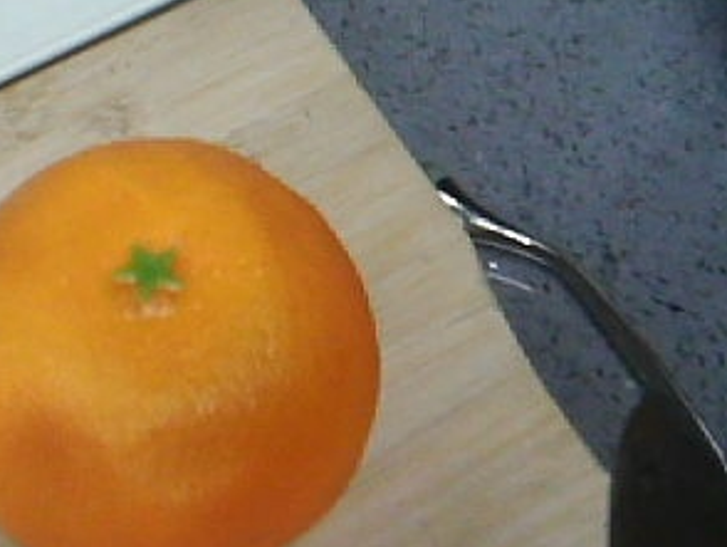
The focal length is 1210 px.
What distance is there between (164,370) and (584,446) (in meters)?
0.09

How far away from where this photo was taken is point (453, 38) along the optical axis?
0.937 feet

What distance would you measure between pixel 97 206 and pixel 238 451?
0.144 ft

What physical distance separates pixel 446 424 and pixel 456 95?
8.5 centimetres

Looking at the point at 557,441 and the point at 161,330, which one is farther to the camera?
the point at 557,441

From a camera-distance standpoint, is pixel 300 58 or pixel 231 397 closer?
pixel 231 397

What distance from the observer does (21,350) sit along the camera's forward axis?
17.7cm

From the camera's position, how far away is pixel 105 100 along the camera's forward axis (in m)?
0.25

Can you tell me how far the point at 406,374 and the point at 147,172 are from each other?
70mm

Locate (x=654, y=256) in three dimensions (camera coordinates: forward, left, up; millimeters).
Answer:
(265, -62, 4)

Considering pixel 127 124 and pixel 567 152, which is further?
pixel 567 152

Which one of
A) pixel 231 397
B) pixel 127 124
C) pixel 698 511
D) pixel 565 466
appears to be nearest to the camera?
pixel 698 511

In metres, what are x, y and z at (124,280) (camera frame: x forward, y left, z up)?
(0.178, 0.036, -0.001)

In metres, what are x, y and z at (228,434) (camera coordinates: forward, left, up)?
(0.175, 0.020, -0.023)

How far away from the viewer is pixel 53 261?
180 mm

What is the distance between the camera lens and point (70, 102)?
253 mm

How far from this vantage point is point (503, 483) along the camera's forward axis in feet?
0.74

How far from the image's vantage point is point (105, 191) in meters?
0.19

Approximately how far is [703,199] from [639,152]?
17mm

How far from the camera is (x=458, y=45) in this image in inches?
11.21

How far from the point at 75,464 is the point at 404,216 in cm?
9.7

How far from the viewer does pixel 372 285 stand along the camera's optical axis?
0.24m

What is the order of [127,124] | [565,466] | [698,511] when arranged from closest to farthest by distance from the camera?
[698,511]
[565,466]
[127,124]
